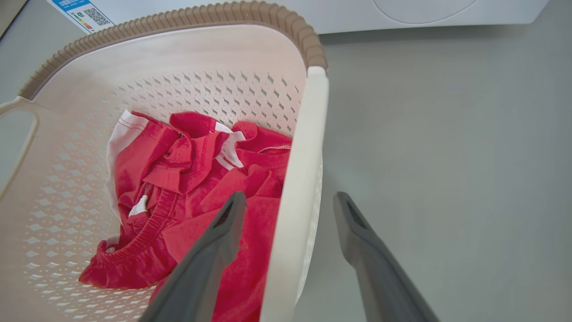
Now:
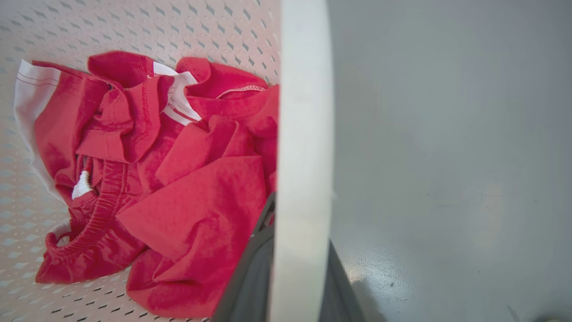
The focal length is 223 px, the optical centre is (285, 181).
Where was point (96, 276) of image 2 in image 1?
[126, 287]
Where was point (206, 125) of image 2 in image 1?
[246, 171]
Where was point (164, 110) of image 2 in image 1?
[216, 157]
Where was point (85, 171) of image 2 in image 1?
[145, 195]
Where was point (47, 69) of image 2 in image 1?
[139, 118]
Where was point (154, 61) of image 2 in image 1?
[217, 121]
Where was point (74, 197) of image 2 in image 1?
[130, 215]
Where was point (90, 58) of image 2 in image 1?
[172, 114]
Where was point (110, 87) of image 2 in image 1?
[180, 136]
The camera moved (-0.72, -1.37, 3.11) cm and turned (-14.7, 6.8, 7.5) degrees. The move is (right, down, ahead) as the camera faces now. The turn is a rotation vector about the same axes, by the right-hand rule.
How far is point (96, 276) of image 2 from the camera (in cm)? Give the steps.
Match in image 1: (126, 287)
Lens distortion: small
Without the rotation = (126, 287) rotated by (14.7, -6.8, -7.5) degrees = (113, 250)
Shift in y = 250 - 276 = -26 px
Pixels from centre = 250 - 181 = 69 px
Depth = (focal length × move down - pixels from centre × move ahead) / shift = (223 × (-1.37) - 69 × 3.11) / (-26) = (-305.51 - 214.59) / (-26) = -520.1 / (-26) = 20.0 cm
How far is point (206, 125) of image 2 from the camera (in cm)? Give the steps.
Match in image 1: (246, 171)
Lens distortion: small
Without the rotation = (246, 171) rotated by (14.7, -6.8, -7.5) degrees = (211, 118)
Shift in y = 118 - 125 = -7 px, too small to triangulate
Depth by eye ≈ 15.8 cm
